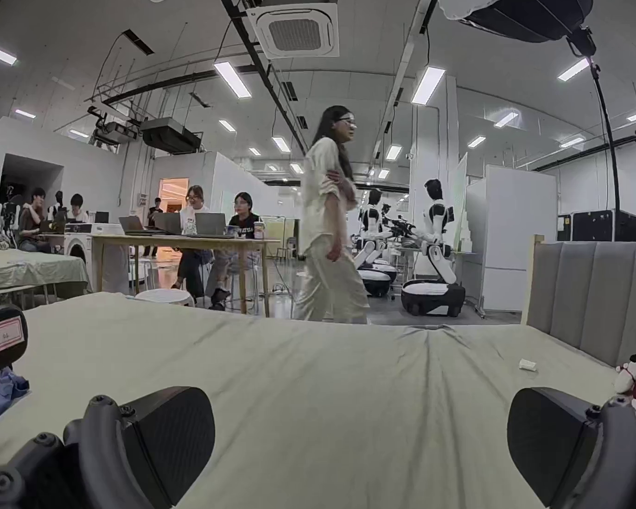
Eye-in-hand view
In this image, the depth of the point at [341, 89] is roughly 6.32 m.
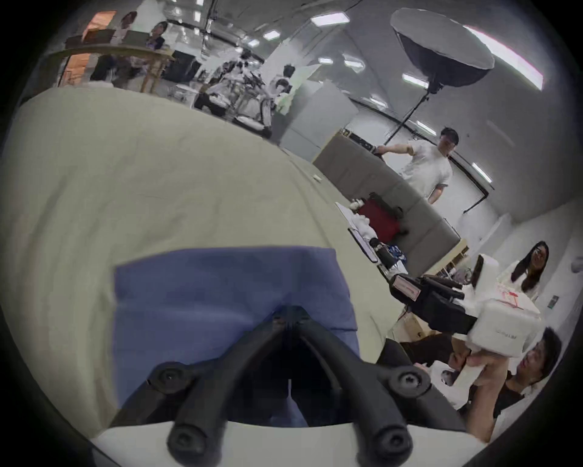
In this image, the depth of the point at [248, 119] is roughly 2.40 m.
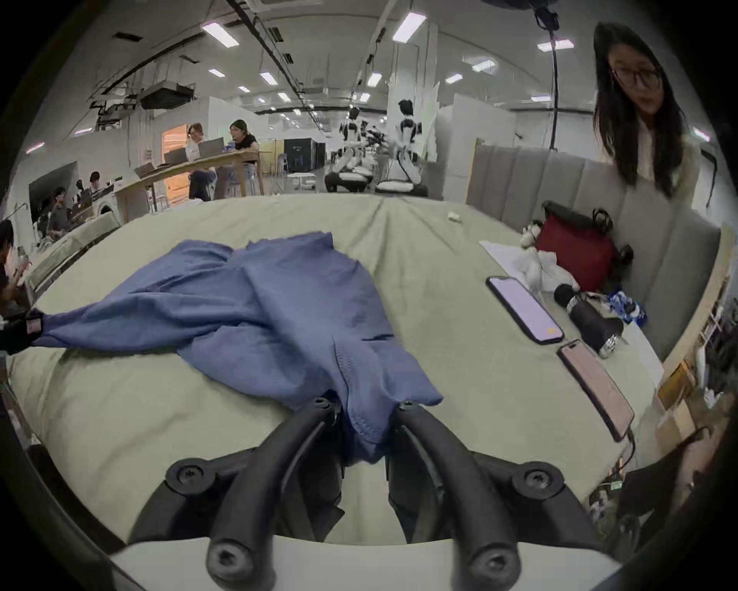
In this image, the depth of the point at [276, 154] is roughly 6.06 m.
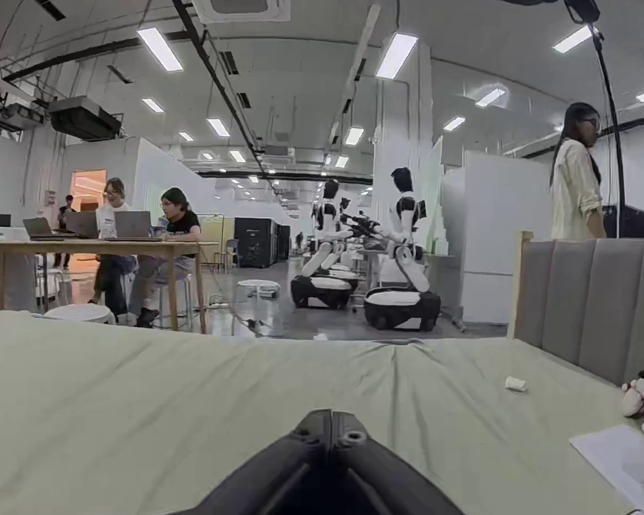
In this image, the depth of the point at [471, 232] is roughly 2.83 m.
